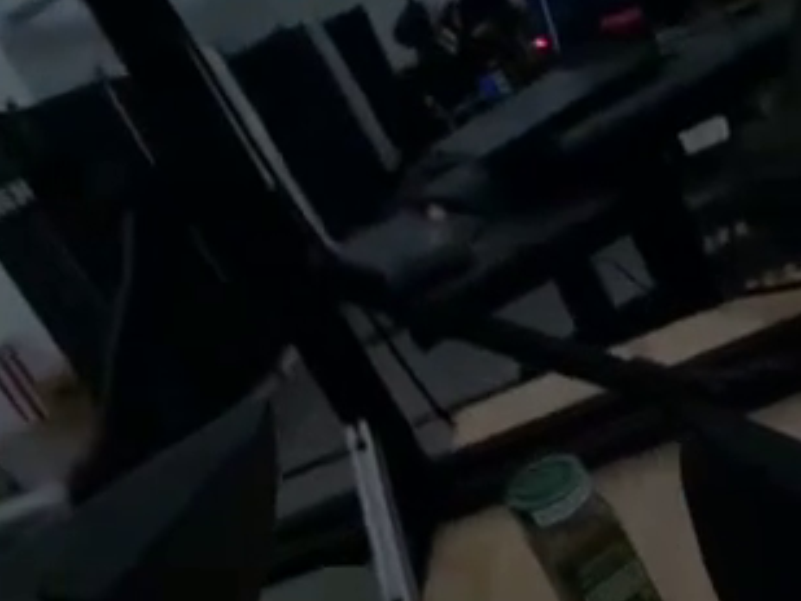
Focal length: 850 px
From the lens, the lid at (548, 490) is about 432 millimeters away.
From the lens, the green-lidded jar is about 429 millimeters away.
The estimated width of the lid at (548, 490) is 40 millimeters.
